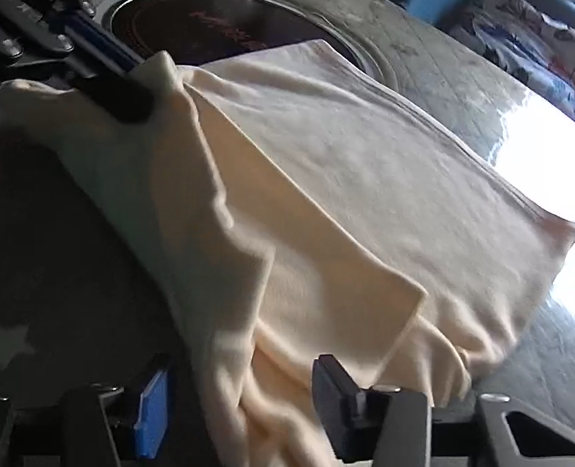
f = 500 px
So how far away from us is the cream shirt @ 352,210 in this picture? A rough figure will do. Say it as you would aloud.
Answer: twenty-eight centimetres
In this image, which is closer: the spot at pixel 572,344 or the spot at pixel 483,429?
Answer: the spot at pixel 483,429
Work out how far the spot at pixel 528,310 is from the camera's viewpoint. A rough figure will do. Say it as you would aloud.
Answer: twenty-six centimetres
